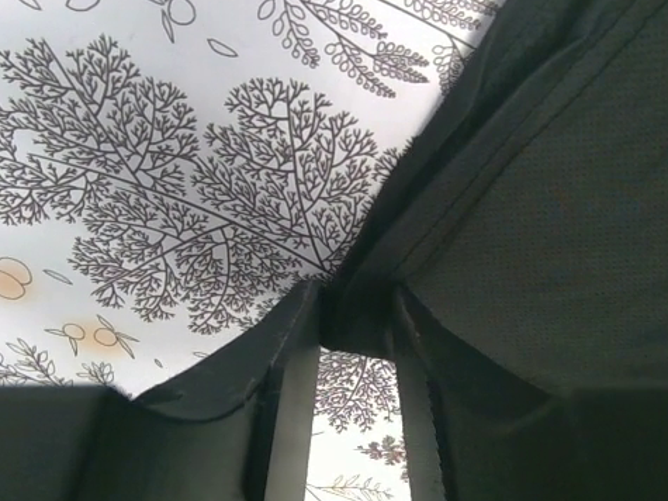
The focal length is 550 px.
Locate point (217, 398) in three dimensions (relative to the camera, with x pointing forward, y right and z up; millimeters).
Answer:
(74, -15, -19)

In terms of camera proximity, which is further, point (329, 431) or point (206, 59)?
point (329, 431)

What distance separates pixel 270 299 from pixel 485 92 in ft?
0.256

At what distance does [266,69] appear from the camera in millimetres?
119

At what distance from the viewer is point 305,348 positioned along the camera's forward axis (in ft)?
0.397

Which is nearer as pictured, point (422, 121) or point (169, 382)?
point (169, 382)

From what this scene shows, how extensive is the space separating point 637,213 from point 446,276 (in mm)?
50

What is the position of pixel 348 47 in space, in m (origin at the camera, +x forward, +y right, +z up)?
(0.115, 0.003, 0.043)

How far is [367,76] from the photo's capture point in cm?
11.9

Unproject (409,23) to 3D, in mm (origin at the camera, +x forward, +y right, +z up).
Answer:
(112, 16, 47)

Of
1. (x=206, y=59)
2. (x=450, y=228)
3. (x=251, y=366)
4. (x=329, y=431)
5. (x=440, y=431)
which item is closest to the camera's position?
(x=440, y=431)

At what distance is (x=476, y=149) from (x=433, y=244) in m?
0.028

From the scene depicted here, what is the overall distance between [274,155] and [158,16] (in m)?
0.038

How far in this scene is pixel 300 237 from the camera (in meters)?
0.142

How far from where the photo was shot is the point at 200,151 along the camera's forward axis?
0.428 feet

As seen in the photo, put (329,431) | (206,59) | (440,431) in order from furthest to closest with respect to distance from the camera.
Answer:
(329,431), (206,59), (440,431)

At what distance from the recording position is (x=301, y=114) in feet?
0.408

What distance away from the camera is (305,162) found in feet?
0.429

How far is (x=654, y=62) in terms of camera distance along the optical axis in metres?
0.114

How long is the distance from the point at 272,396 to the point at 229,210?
0.227 ft

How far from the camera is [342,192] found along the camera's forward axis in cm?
13.5

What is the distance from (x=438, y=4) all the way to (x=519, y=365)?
0.106 metres
